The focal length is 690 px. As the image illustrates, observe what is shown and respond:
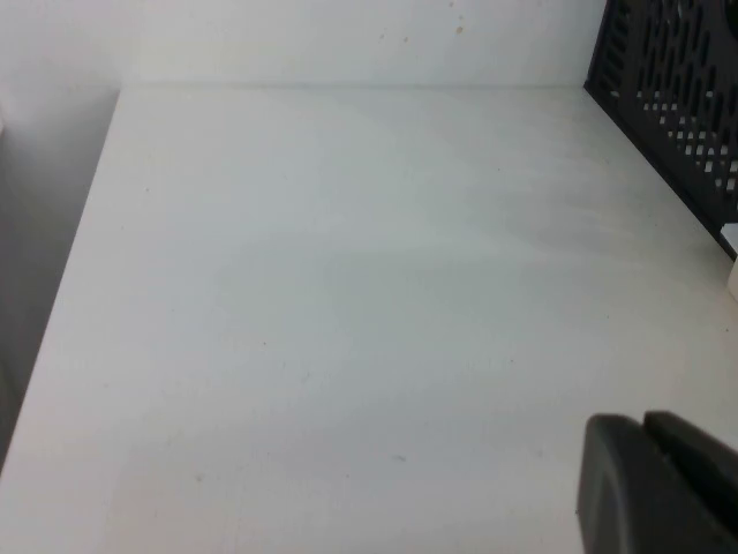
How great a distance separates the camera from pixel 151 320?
352mm

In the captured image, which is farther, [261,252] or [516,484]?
[261,252]

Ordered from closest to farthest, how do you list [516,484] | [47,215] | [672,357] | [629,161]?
[516,484], [672,357], [629,161], [47,215]

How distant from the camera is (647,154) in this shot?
1.684ft

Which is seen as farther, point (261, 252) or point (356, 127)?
point (356, 127)

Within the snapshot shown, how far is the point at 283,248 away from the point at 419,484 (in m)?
0.172

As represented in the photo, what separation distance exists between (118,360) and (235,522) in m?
0.105

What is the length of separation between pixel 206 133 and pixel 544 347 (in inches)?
11.52

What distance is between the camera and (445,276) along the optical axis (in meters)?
0.396

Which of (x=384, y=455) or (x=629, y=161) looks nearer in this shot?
(x=384, y=455)

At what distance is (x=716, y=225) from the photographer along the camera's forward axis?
0.437m

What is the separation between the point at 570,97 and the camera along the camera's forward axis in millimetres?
592

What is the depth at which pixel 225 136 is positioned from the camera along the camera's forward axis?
1.657 feet

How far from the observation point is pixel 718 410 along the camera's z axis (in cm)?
32.9

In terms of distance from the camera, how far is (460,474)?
293 mm

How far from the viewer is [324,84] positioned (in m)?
0.576

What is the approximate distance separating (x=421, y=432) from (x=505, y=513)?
5.0 cm

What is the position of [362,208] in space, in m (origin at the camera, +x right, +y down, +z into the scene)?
(-0.001, -0.050, 0.445)

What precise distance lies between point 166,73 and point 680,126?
1.250 ft

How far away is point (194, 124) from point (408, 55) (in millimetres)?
183

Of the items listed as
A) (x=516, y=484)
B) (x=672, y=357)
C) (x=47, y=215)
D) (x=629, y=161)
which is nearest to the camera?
(x=516, y=484)

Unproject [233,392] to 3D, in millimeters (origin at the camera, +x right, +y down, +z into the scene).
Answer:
(-60, 49, 319)

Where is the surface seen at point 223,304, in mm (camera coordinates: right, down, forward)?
(-74, 9, 365)
